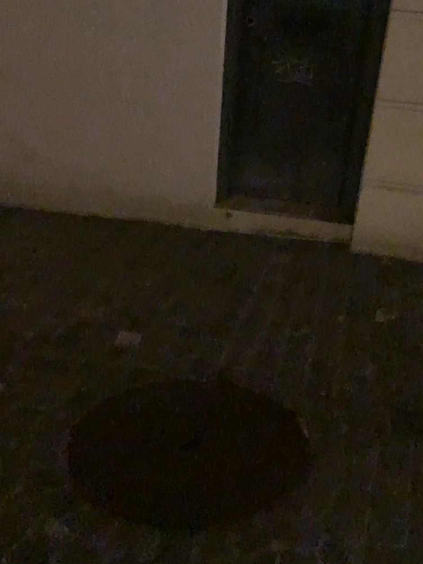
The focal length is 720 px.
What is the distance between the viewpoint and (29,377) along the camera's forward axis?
246 cm

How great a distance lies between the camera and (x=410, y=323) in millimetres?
2853

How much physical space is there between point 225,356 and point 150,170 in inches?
52.1

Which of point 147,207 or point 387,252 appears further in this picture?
point 147,207

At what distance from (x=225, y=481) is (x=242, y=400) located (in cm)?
41

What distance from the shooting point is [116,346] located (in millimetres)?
2654

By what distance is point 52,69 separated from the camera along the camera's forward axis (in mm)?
3488

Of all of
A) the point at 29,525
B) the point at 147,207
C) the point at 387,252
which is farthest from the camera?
the point at 147,207

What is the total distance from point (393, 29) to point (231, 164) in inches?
41.8

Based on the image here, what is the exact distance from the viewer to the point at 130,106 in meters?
3.47

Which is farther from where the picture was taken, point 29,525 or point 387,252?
point 387,252

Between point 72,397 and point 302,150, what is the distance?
1.85 meters

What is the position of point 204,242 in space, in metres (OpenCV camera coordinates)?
(-0.03, -0.19, 3.45)

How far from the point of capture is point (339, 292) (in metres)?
3.06

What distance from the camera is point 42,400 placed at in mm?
2338

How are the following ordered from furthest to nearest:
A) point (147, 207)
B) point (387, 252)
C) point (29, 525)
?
point (147, 207) → point (387, 252) → point (29, 525)

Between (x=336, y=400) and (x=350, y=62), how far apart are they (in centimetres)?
174

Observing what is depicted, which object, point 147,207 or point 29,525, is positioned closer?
point 29,525

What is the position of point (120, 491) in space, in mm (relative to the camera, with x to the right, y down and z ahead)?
(-240, 555, 1959)

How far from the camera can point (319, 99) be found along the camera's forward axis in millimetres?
3487

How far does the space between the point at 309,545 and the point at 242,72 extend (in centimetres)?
237

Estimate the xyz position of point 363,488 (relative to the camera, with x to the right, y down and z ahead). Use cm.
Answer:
(42, 57, 200)

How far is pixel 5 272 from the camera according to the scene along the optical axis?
3159 mm
